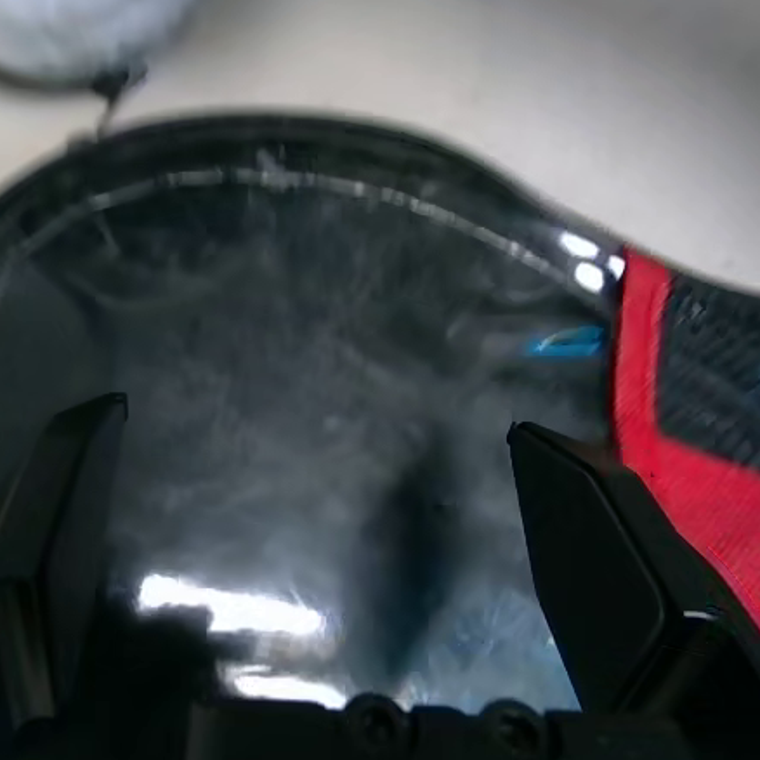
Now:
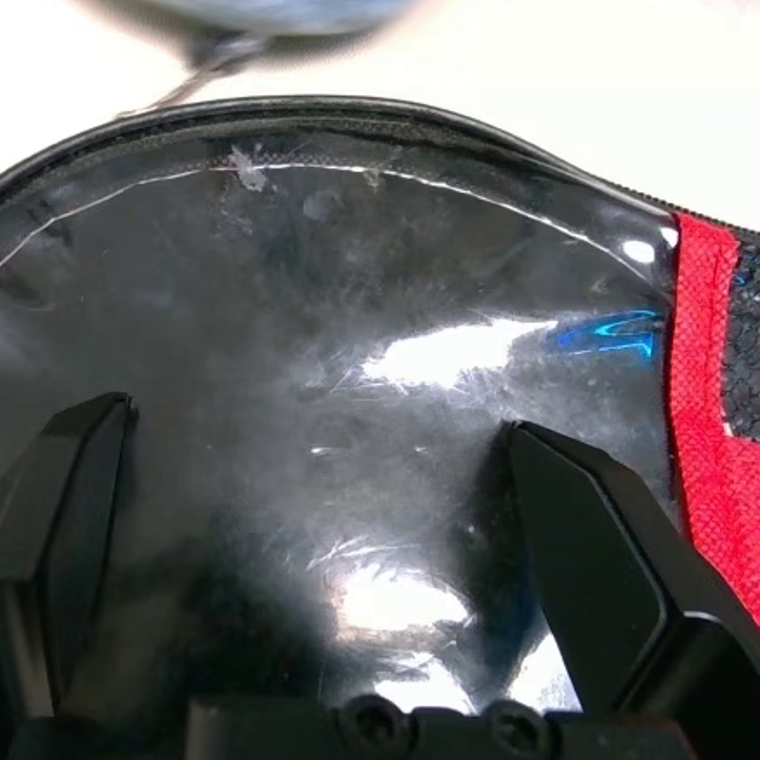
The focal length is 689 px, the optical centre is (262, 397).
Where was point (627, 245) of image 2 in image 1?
[581, 272]
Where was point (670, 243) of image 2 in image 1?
[616, 273]
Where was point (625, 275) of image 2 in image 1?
[577, 296]
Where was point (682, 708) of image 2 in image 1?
on the gripper
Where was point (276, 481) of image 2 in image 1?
[285, 444]
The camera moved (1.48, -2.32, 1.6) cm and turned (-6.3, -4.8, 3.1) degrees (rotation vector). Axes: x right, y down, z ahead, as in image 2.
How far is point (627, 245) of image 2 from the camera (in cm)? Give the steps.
Match in image 1: (581, 272)
Lens distortion: small
Corrected for the turn = (581, 272) rotated by (6.3, 4.8, -3.1) degrees = (655, 164)
Parallax in y = 164 − 245 = -81 px
Pixels from centre = 164 − 397 = -233 px
Depth = (focal length × move down − pixels from centre × move ahead) / parallax = (689 × (-2.32) − (-233) × 1.6) / (-81) = (-1598.48 − (-372.8)) / (-81) = -1225.68 / (-81) = 15.1 cm
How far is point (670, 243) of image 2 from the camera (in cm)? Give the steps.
Match in image 1: (616, 273)
Lens distortion: small
Corrected for the turn = (616, 273) rotated by (6.3, 4.8, -3.1) degrees = (694, 162)
Parallax in y = 162 − 243 = -81 px
Pixels from centre = 162 − 397 = -235 px
Depth = (focal length × move down − pixels from centre × move ahead) / parallax = (689 × (-2.32) − (-235) × 1.6) / (-81) = (-1598.48 − (-376)) / (-81) = -1222.48 / (-81) = 15.1 cm
